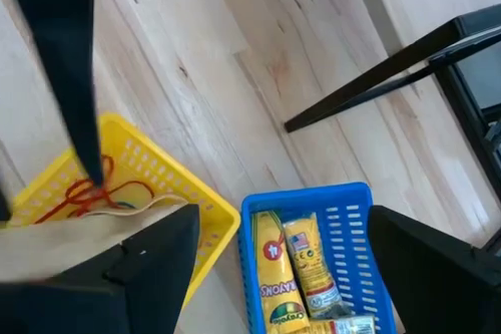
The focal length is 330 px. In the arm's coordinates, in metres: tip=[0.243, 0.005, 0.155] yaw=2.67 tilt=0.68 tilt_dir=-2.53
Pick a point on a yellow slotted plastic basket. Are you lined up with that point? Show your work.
Yellow slotted plastic basket: at (145, 164)
Going straight down, the gripper lands at: (191, 229)
Gap right in the picture: about -0.040 m
Gap up in the picture: about 0.043 m
Picture right, in the arm's axes = (cos(yaw), sin(yaw)) = (cos(2.67), sin(2.67)) = (-0.891, 0.454)
Picture up, in the arm's axes = (-sin(yaw), cos(yaw)) = (-0.454, -0.891)
Move = gap right * picture right + gap up * picture up = -0.040 * (-0.891, 0.454) + 0.043 * (-0.454, -0.891) = (0.016, -0.056) m
Target = tip + move = (0.243, 0.005) + (0.016, -0.056) = (0.259, -0.051) m
Distance to move = sqrt(0.016^2 + (-0.056)^2) = 0.058 m
Lined up (within 0.02 m)? 0.058 >= 0.02, so no
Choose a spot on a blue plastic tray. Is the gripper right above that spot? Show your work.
Blue plastic tray: at (341, 202)
Going straight down, the gripper lands at: (191, 229)
Gap right in the picture: about 0.121 m
Gap up in the picture: about 0.024 m
Picture right, in the arm's axes = (cos(yaw), sin(yaw)) = (cos(2.67), sin(2.67)) = (-0.891, 0.454)
Picture up, in the arm's axes = (-sin(yaw), cos(yaw)) = (-0.454, -0.891)
Move = gap right * picture right + gap up * picture up = 0.121 * (-0.891, 0.454) + 0.024 * (-0.454, -0.891) = (-0.119, 0.034) m
Target = tip + move = (0.243, 0.005) + (-0.119, 0.034) = (0.124, 0.039) m
Distance to move = sqrt((-0.119)^2 + 0.034^2) = 0.124 m
Lined up (within 0.02 m)? 0.124 >= 0.02, so no
